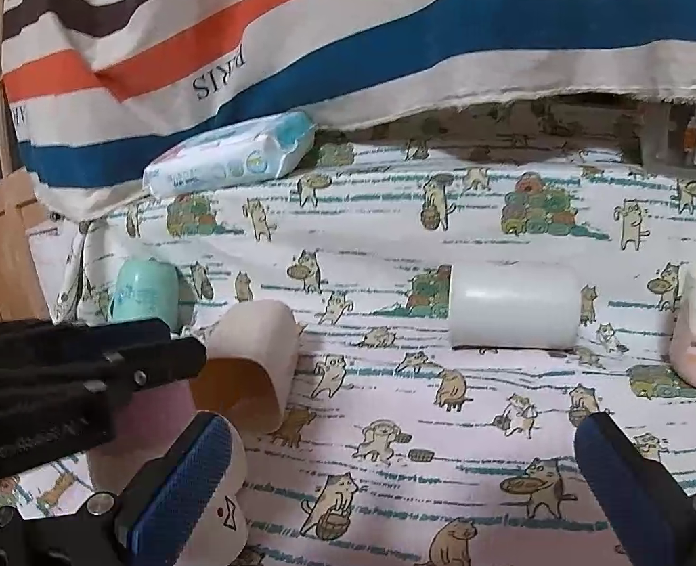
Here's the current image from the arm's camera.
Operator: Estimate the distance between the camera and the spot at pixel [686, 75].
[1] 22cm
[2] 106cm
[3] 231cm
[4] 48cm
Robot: [1] 22cm
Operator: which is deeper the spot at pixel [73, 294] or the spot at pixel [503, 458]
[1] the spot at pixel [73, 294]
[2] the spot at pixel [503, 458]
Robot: [1] the spot at pixel [73, 294]
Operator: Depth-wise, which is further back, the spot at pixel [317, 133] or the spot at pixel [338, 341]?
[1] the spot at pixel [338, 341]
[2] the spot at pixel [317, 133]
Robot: [2] the spot at pixel [317, 133]
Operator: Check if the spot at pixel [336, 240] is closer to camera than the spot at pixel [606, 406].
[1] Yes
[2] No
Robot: [2] No
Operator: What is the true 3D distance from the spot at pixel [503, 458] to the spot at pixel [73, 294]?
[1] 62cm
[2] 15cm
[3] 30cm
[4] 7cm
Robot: [1] 62cm
